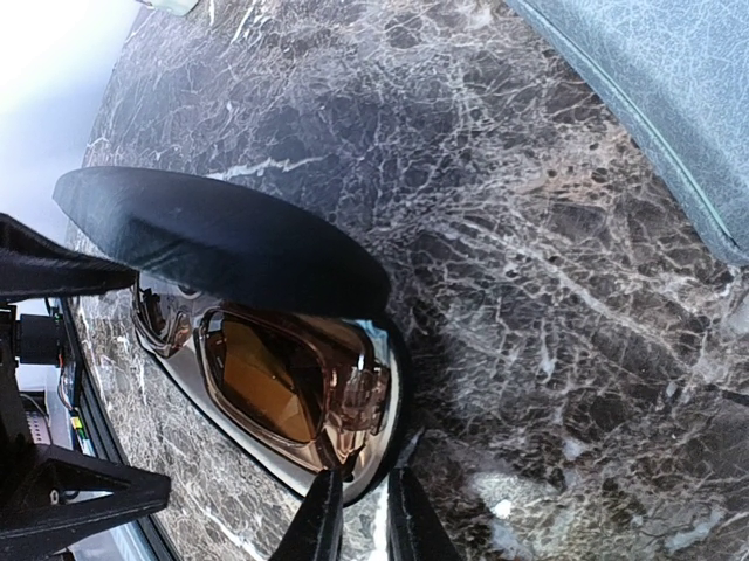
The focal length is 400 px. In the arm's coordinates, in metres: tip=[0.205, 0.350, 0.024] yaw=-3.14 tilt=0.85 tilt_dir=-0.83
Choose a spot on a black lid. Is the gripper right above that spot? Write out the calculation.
Black lid: at (222, 239)
Where the gripper would land: (365, 484)
Offset right in the picture ≈ 0.001 m
Offset up in the picture ≈ 0.056 m
Picture right, in the arm's axes = (cos(yaw), sin(yaw)) = (cos(-3.14), sin(-3.14)) = (-1.000, -0.002)
Picture up, in the arm's axes = (-sin(yaw), cos(yaw)) = (0.002, -1.000)
Move = offset right × picture right + offset up × picture up = 0.001 × (-1.000, -0.002) + 0.056 × (0.002, -1.000) = (-0.001, -0.056) m
Target = tip + move = (0.205, 0.350) + (-0.001, -0.056) = (0.204, 0.294) m
Length of the move = √((-0.001)² + (-0.056)²) = 0.056 m
Lined up (within 0.02 m)? 0.056 ≥ 0.02, so no
